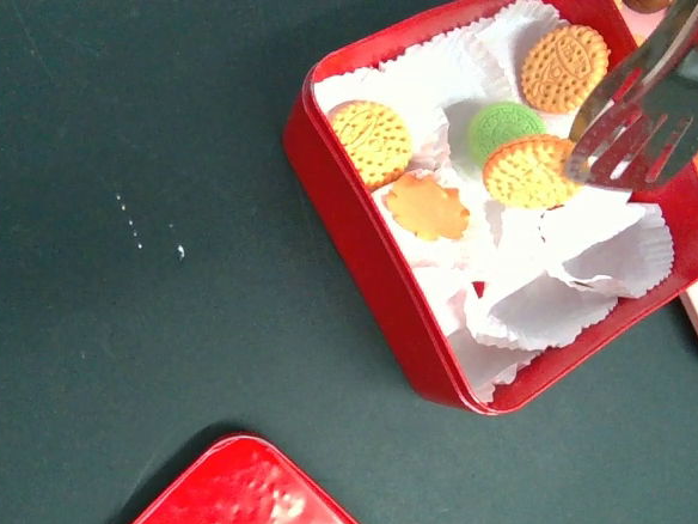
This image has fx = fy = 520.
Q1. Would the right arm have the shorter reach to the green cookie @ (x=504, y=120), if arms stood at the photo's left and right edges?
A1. yes

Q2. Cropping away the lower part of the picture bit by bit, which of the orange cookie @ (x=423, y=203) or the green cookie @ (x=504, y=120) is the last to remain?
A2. the green cookie

